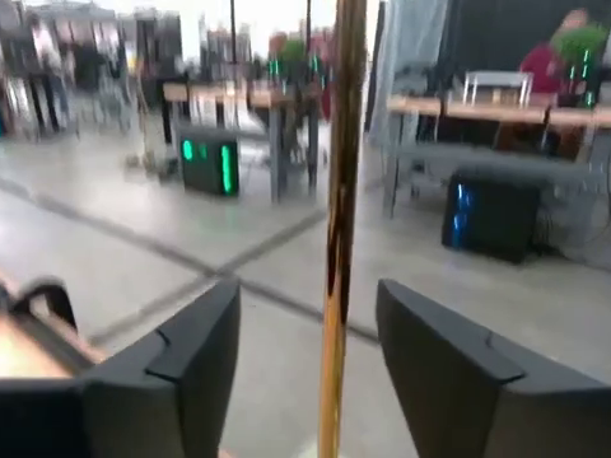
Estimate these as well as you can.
**Question:** Depth estimate for the spot at pixel (260,364), please. A rough figure will do. Reply in plain English.
**Answer:** Looking through the camera, the spot at pixel (260,364) is about 1.7 meters away.

**Question:** How much distance separates the camera from the spot at pixel (399,92)? A rough figure will do. Reply in plain English.
**Answer:** The depth of the spot at pixel (399,92) is 3.1 meters.

**Question:** checking depth order, the spot at pixel (415,124) or the spot at pixel (505,211) nearer the camera? Reply in plain English.
**Answer:** Between the spot at pixel (415,124) and the spot at pixel (505,211), the lens is nearest to the spot at pixel (505,211).

**Question:** Please report the distance between the lens and the spot at pixel (587,206). A rough figure will do. Reply in plain English.
**Answer:** The spot at pixel (587,206) sits 2.4 meters from the camera.

**Question:** How far off is the spot at pixel (292,75) from whoever took this picture? A rough figure will do. Reply in plain English.
**Answer:** The distance from the camera to the spot at pixel (292,75) is 3.4 meters.

**Question:** What's the distance from my viewpoint to the spot at pixel (55,340)? A rough figure will do. Reply in plain English.
**Answer:** In this image, the depth of the spot at pixel (55,340) is roughly 0.5 meters.

